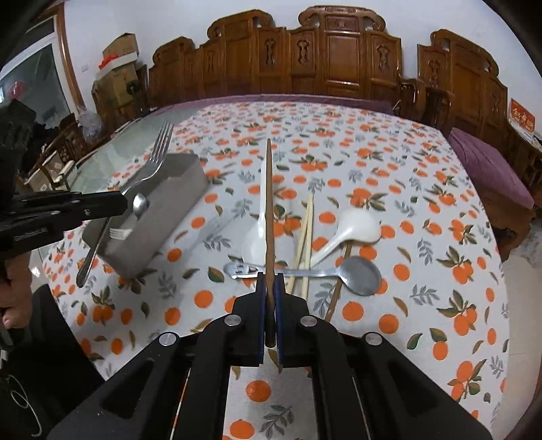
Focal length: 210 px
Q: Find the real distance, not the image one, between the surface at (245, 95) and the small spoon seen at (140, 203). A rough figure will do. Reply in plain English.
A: Best guess: 120 centimetres.
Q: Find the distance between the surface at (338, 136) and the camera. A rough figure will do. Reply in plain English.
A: Around 40 centimetres.
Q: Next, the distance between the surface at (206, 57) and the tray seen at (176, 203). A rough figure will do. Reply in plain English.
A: Around 158 centimetres.
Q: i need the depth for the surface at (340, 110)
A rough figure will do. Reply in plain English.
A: 52 centimetres.
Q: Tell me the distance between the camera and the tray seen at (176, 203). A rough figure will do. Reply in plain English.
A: That's 27 centimetres.
